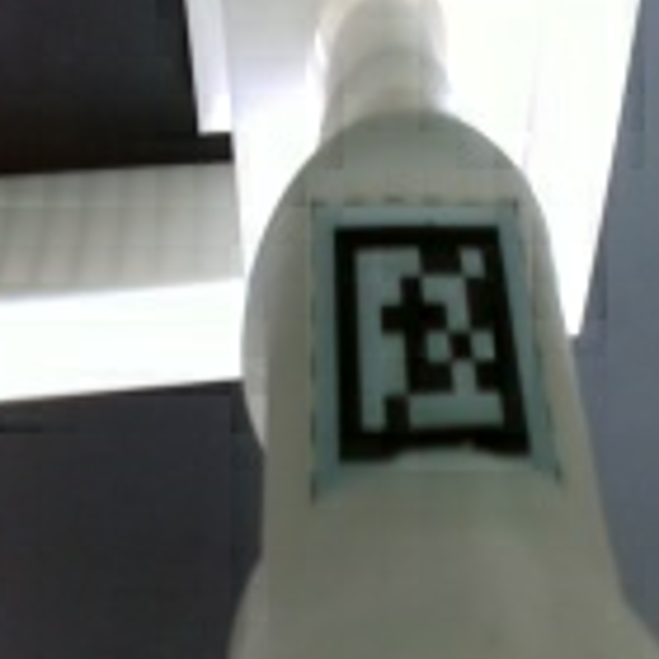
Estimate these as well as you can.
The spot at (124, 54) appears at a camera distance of 20.6 centimetres.
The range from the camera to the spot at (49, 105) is 21.2 centimetres.
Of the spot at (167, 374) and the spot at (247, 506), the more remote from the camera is the spot at (247, 506).
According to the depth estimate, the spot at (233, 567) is 29.3 centimetres from the camera.
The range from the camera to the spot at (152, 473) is 27.0 centimetres.
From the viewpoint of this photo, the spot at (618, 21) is 17.4 centimetres away.
